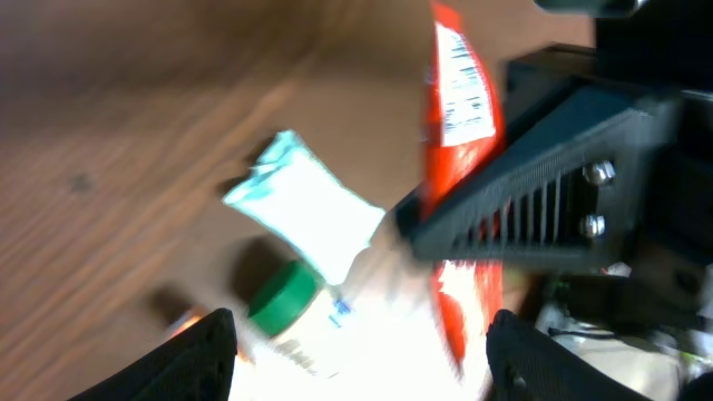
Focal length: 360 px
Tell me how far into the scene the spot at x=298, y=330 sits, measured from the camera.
28.0 cm
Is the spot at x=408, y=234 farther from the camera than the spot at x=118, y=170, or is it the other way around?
the spot at x=118, y=170
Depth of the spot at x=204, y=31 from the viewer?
33.3 cm
